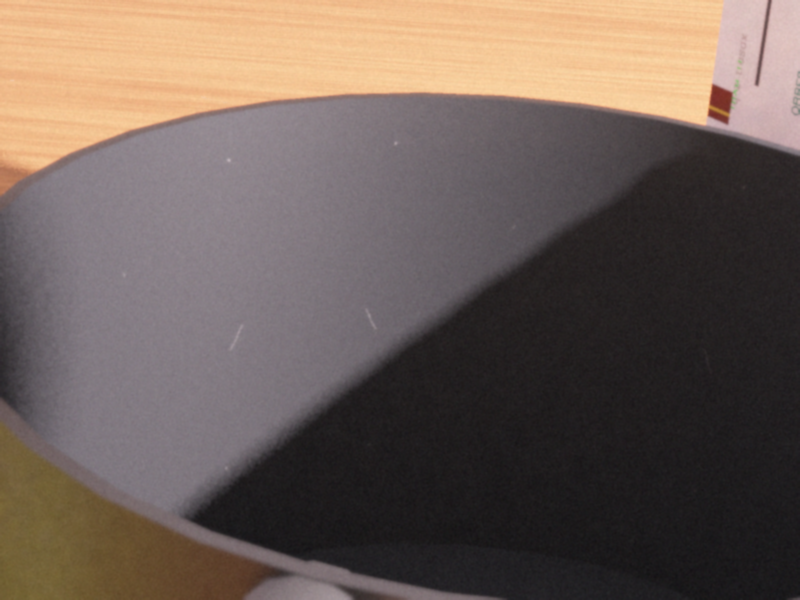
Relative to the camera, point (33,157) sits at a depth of 702 mm.
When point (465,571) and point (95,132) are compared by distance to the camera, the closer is point (465,571).
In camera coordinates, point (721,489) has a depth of 467 mm.
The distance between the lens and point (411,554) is 488 mm.
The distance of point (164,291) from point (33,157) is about 282 mm.
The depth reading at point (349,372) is 470 mm.
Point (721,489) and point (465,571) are 63 mm apart.
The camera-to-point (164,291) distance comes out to 434 mm.
